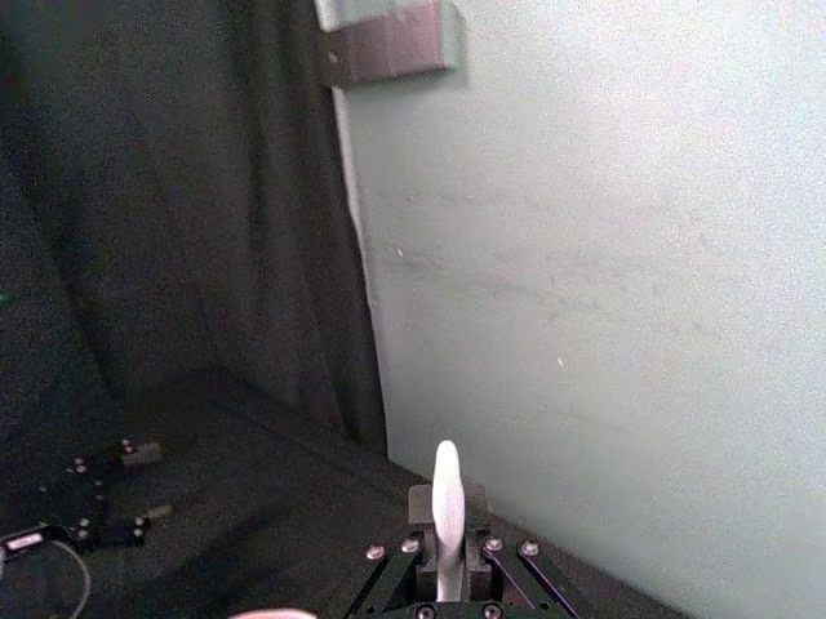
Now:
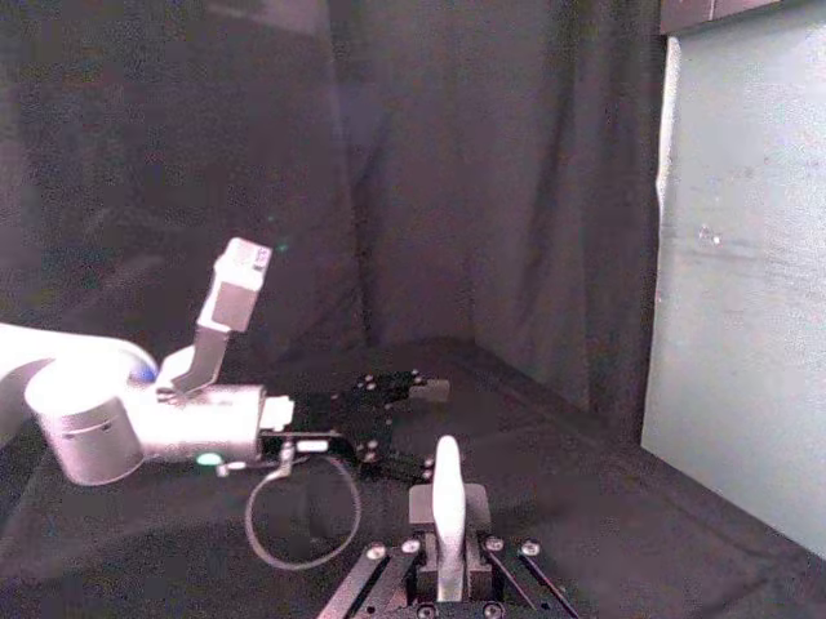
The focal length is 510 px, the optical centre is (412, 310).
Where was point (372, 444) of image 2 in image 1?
[84, 522]
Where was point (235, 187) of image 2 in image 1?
out of view
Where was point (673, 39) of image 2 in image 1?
[336, 89]
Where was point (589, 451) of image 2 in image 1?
[305, 457]
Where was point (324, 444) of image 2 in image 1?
[36, 536]
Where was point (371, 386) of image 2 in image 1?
[81, 468]
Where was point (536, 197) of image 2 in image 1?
[250, 231]
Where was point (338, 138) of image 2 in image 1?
[22, 203]
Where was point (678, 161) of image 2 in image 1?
[363, 189]
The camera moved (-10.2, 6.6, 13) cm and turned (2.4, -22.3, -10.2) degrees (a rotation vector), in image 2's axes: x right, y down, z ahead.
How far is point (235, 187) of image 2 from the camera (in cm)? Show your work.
Same point in image 1: out of view, so can't triangulate
Depth ≈ 74.6 cm
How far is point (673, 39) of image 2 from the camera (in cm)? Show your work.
Same point in image 1: (336, 89)
Lens distortion: small
Without the rotation = (336, 89) rotated by (-2.4, 22.3, 10.2) degrees = (576, 115)
Parallax in x = 576 − 673 = -97 px
Pixels from centre = 576 − 412 = 164 px
Depth = (focal length × move right − pixels from centre × move ahead) ÷ parallax = (510 × (-10.2) − 164 × 13) ÷ (-97) = (-5202 − 2132) ÷ (-97) = -7334 ÷ (-97) = 75.6 cm
